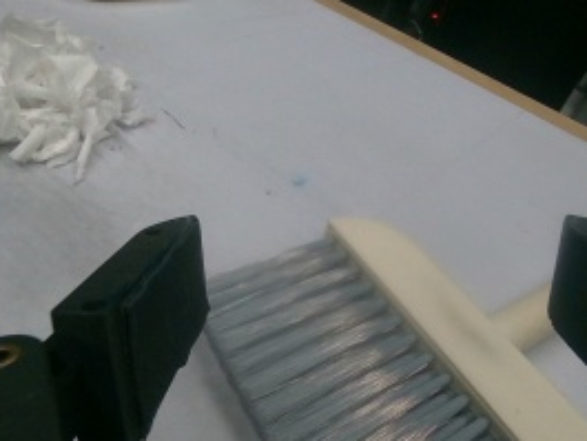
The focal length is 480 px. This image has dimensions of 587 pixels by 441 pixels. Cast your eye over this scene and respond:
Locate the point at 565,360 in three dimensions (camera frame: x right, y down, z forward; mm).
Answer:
(127, 65, 211)

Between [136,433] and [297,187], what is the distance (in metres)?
0.208

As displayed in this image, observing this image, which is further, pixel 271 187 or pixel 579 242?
pixel 271 187

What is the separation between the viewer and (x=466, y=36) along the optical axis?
1.789 meters

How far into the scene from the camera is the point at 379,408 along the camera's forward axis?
0.166 meters

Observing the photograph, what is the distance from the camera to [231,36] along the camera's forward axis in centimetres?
41.2

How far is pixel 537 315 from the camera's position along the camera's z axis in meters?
0.220

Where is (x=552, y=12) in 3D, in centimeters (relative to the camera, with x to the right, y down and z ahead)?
(84.6, -68.1, 150.0)

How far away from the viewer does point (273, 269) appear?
0.699 ft

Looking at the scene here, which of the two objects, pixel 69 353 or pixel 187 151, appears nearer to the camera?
pixel 69 353

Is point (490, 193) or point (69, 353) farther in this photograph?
point (490, 193)

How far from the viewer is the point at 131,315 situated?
0.069 metres

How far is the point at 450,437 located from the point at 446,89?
338mm

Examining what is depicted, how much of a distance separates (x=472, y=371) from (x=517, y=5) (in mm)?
1778

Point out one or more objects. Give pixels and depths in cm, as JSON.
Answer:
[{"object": "brush", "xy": [404, 342], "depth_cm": 18.7}]

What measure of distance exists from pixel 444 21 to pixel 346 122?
1.759 meters

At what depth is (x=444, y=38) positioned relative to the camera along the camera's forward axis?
1.865 meters

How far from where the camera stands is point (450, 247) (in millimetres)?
257
